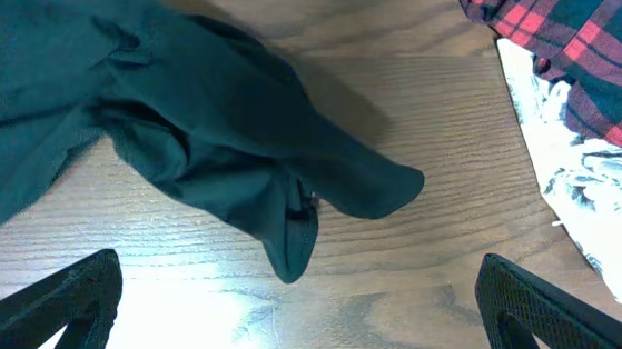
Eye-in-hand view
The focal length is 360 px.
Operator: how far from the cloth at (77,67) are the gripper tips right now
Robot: Approximately 0.217 m.
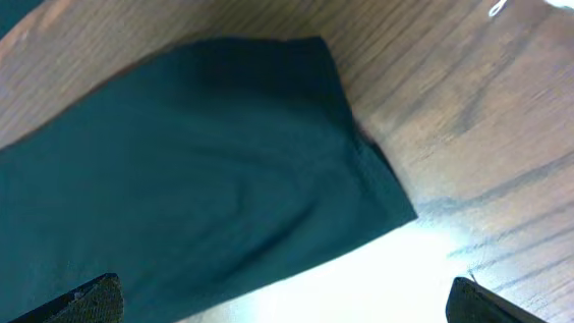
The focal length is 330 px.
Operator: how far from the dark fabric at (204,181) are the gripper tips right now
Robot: Approximately 0.107 m.
